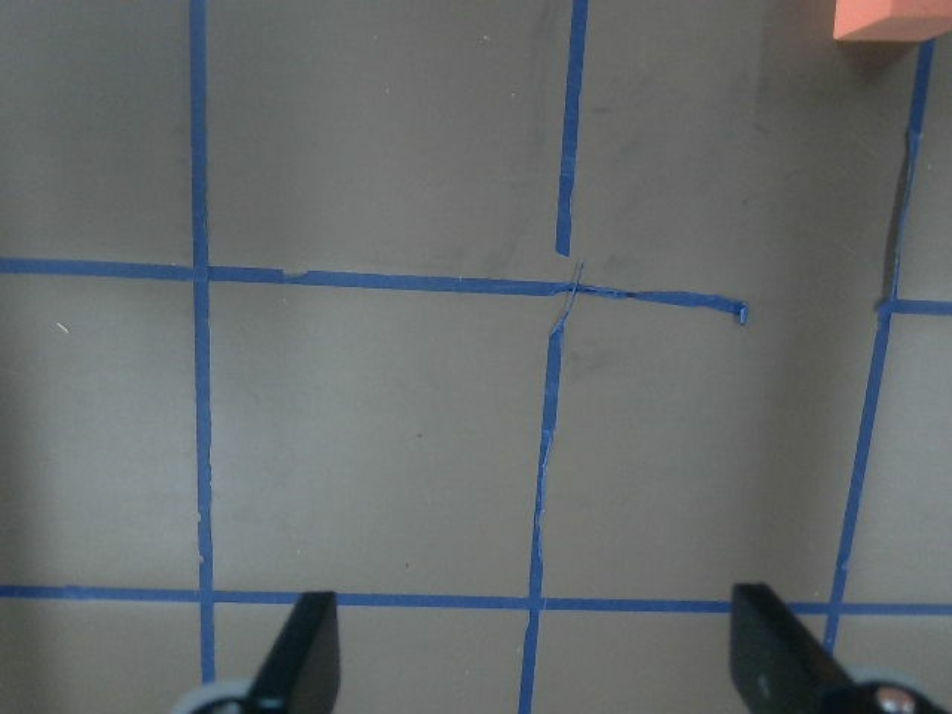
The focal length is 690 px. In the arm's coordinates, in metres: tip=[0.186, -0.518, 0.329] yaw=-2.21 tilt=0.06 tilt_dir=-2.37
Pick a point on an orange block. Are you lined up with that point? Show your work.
Orange block: pixel (908, 26)
Where the gripper would land: (473, 388)
Gap right in the image: about 0.269 m
Gap up in the image: about 0.225 m
Image right, in the arm's axes = (cos(yaw), sin(yaw)) = (cos(-2.21), sin(-2.21)) = (-0.597, -0.803)
Image up, in the arm's axes = (-sin(yaw), cos(yaw)) = (0.803, -0.597)
Move = gap right * image right + gap up * image up = 0.269 * (-0.597, -0.803) + 0.225 * (0.803, -0.597) = (0.020, -0.350) m
New position = tip + move = (0.186, -0.518) + (0.020, -0.350) = (0.206, -0.868) m
Length of the move = sqrt(0.020^2 + (-0.350)^2) = 0.351 m
Lined up (within 0.02 m)? 0.351 >= 0.02, so no
